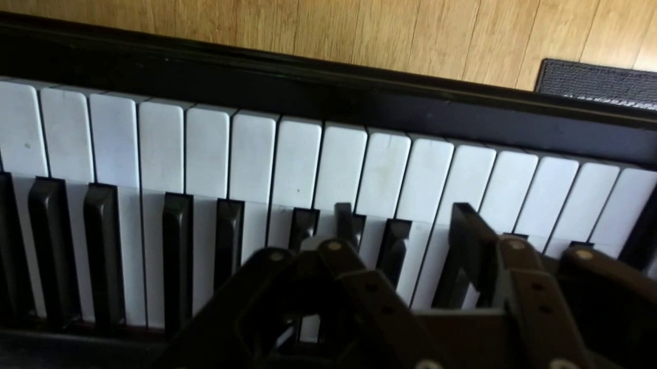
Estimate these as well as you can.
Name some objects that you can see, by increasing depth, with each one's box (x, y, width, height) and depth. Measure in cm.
1. black piano: [0, 13, 657, 356], 20.2 cm
2. dark gray mat: [535, 59, 122, 52], 89.5 cm

